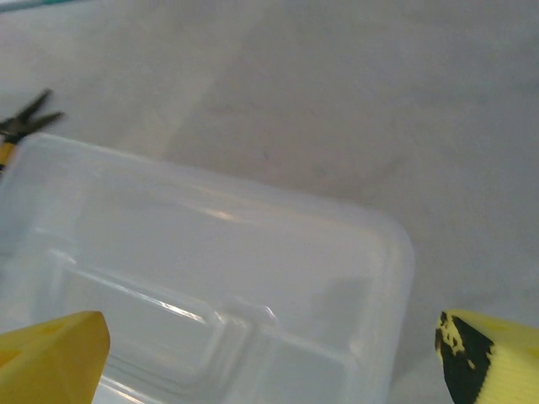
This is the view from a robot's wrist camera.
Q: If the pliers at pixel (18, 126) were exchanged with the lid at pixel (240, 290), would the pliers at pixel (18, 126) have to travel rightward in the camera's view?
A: yes
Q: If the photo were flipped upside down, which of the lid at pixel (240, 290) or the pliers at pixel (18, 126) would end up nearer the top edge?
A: the lid
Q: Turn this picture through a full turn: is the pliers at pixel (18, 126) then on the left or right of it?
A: left
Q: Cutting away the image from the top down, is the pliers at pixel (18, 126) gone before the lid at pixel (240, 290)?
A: yes
